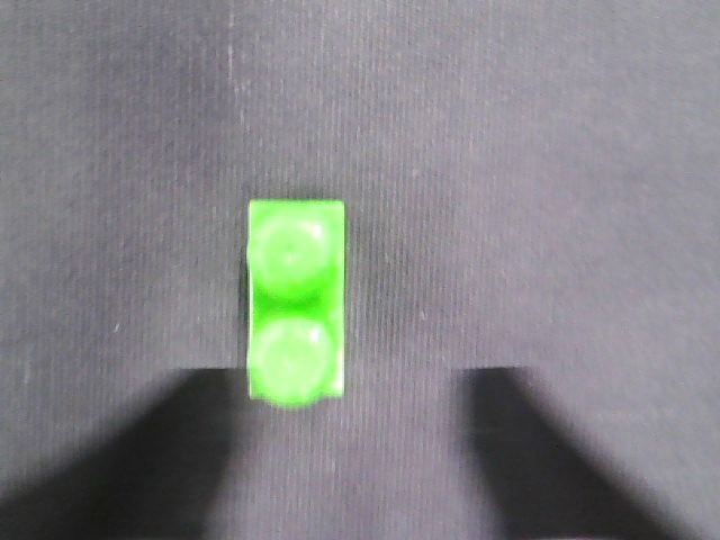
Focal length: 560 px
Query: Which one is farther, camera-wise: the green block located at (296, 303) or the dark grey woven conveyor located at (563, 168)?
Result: dark grey woven conveyor
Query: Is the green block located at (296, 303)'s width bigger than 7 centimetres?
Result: no
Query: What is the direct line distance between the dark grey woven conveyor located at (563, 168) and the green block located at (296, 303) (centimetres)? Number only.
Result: 11.1
